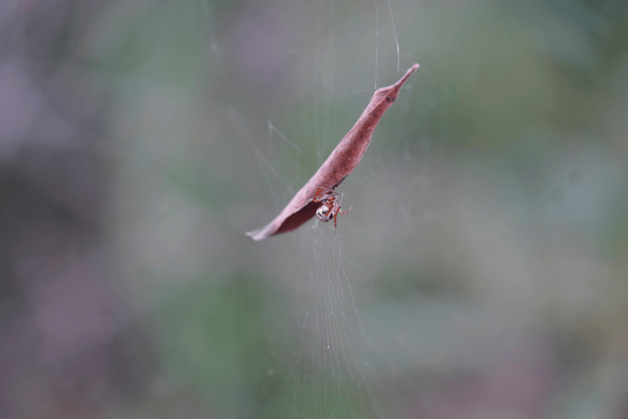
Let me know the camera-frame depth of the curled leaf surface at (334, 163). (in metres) 0.097 m
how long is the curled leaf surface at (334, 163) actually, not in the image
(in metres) 0.062 m
